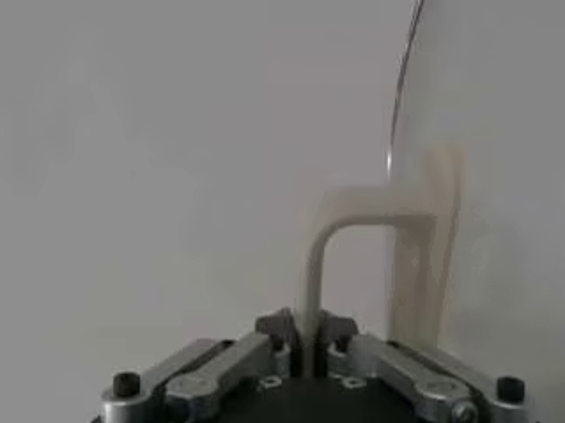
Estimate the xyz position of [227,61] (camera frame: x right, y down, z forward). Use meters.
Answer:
(-0.046, -0.125, 0.480)

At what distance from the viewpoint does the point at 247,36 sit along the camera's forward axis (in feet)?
1.564

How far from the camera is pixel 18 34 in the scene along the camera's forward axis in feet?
1.539

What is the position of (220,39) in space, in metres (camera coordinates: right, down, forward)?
(-0.051, -0.142, 0.476)

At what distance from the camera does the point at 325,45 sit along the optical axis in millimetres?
482

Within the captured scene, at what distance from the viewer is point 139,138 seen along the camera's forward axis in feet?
1.608

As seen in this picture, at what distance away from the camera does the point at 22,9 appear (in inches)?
18.31

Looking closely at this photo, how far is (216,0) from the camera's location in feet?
1.538

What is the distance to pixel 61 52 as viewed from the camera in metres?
0.473

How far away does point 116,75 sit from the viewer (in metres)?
0.479

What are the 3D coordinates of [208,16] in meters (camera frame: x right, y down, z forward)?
(-0.061, -0.160, 0.472)

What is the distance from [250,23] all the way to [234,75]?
4.4 cm

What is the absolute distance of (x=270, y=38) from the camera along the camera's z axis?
478 mm
